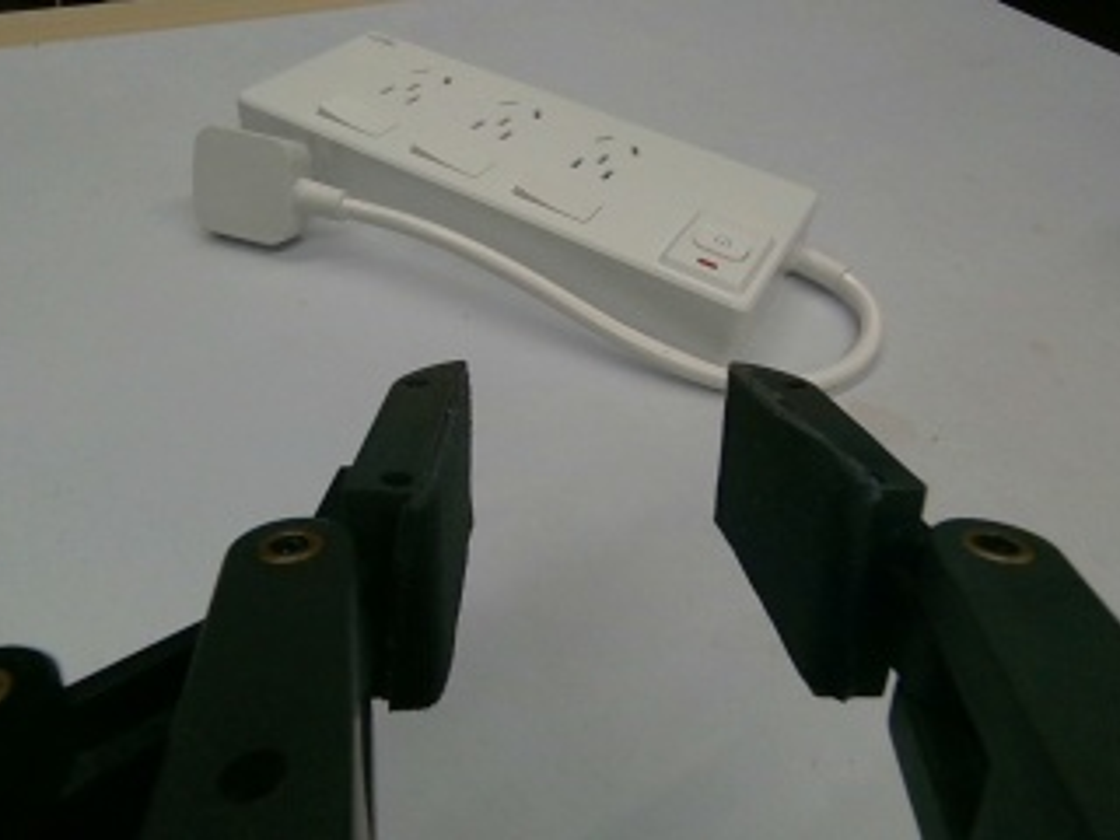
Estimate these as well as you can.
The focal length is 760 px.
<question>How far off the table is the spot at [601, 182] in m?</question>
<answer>0.025 meters</answer>
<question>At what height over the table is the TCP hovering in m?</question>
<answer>0.087 meters</answer>
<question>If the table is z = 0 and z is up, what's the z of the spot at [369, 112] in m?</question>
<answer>0.026 meters</answer>
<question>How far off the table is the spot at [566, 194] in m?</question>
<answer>0.025 meters</answer>
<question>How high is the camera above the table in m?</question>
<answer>0.170 meters</answer>
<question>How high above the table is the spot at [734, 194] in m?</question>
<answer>0.026 meters</answer>
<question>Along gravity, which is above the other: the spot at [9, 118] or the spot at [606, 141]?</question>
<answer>The spot at [606, 141]</answer>
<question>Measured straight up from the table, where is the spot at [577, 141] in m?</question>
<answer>0.025 meters</answer>
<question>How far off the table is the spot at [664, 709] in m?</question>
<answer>0.000 meters</answer>
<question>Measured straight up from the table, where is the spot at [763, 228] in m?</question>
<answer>0.027 meters</answer>
